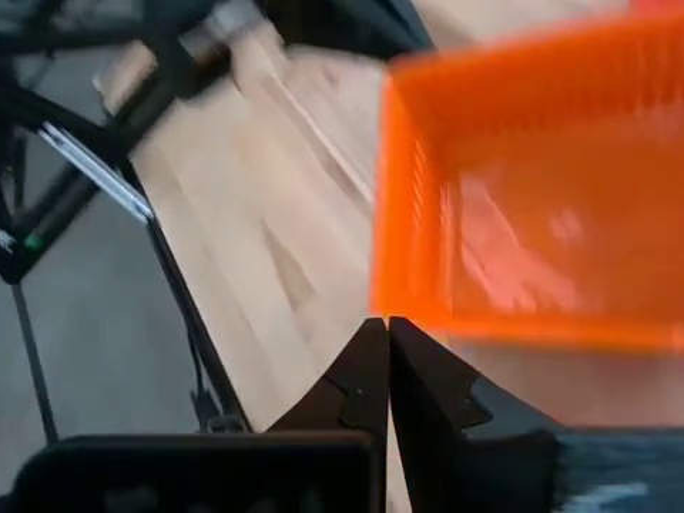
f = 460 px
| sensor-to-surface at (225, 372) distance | 48.5 cm |
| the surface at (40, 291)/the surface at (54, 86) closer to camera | The surface at (54, 86) |
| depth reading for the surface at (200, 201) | 55.7 cm |
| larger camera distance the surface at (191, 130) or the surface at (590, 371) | The surface at (191, 130) |
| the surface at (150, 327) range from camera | 173.8 cm |
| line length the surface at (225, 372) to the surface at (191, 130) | 31.1 cm |
